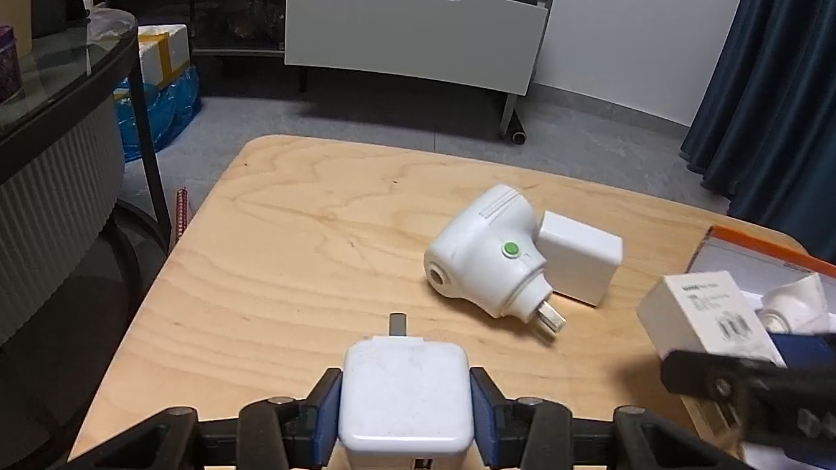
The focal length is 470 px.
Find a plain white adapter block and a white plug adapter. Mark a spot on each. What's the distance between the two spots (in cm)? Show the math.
Plain white adapter block: at (582, 255), depth: about 24.6 cm
White plug adapter: at (406, 414), depth: about 13.0 cm
Difference across the image: about 11.2 cm
Depth difference = 24.6 - 13.0 = 11.6 cm
Distance = sqrt(difference across the image^2 + depth difference^2) = sqrt(11.2^2 + 11.6^2) = 16.1 cm
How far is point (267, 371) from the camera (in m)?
0.208
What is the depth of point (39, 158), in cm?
32.8
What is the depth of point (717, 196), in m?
1.304
